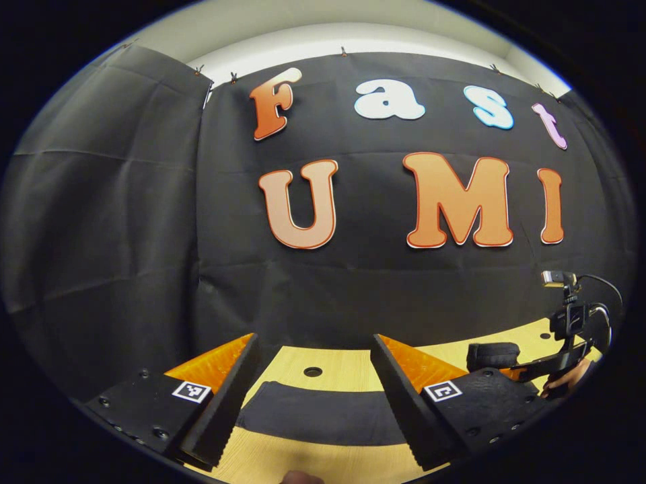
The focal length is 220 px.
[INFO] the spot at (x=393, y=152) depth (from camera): 23in
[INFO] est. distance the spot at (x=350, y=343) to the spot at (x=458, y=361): 16in
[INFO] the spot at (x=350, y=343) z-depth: 27in
